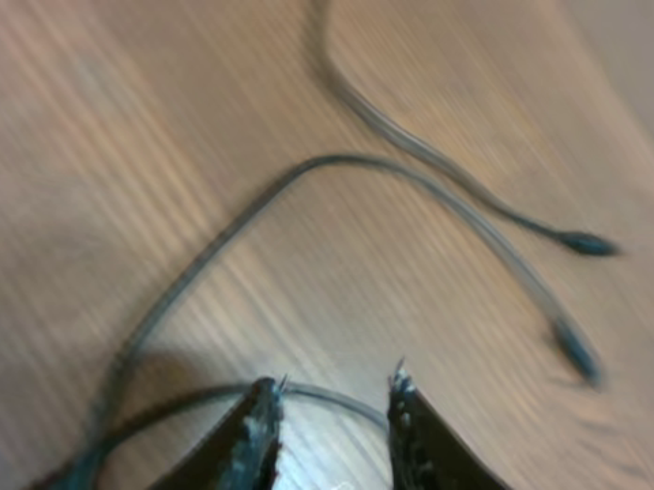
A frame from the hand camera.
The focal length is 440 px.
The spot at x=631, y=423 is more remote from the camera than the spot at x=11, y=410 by 11.9 cm.
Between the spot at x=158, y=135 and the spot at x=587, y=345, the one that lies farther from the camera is the spot at x=587, y=345.
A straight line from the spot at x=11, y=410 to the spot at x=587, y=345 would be 27.3 cm long.
